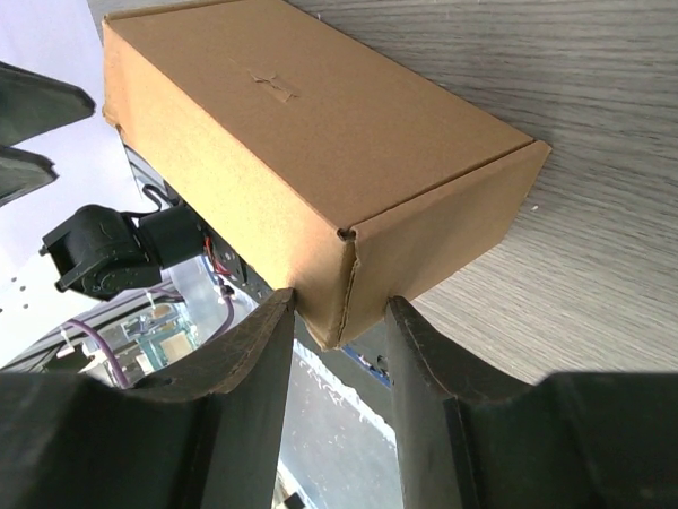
[request] Depth-wise, the point at (636,92) or the point at (35,310): which comes first?
[reply] the point at (636,92)
[request] does the point at (50,291) exceed 60 centimetres in distance from the camera
[reply] no
[request] What is the distance between the camera and the point at (396,502)? Round it. Say it as you would aloud.
[reply] forty centimetres
[request] I'd like to know the distance between the point at (35,310) and the point at (639,255). Round it. Say it as you would aloud.
[reply] forty-eight centimetres
[request] Need depth of the point at (591,309) from the camera. Round it. Say it as you would aloud.
[reply] seventeen centimetres
[request] From the camera, how far is the point at (639,255)? Round it. Say it as you would aloud.
[reply] fourteen centimetres
